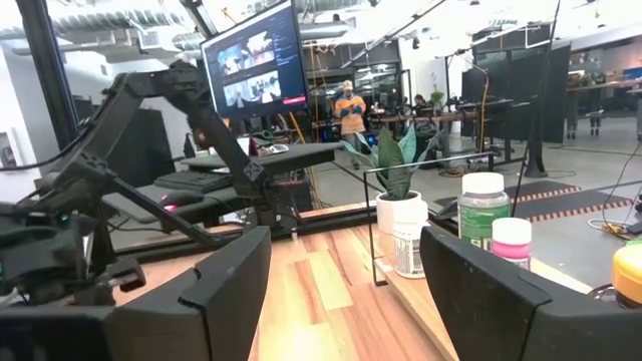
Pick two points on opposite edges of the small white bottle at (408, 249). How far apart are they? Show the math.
Physical size ~ 9.7 cm
Edges: (406, 277), (413, 204)
Apparent size = sqrt((413 - 406)**2 + (277 - 204)**2) = 73 px
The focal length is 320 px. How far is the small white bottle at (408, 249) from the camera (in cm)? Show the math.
Distance = focal length * physical size / apparent size = 320 * 9.7 / 73 = 42.5 cm
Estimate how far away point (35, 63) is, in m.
0.615
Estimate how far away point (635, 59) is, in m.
4.037
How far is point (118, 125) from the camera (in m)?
0.490
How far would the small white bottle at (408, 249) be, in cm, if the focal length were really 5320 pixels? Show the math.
Distance = focal length * physical size / apparent size = 5320 * 9.7 / 73 = 706.9 cm
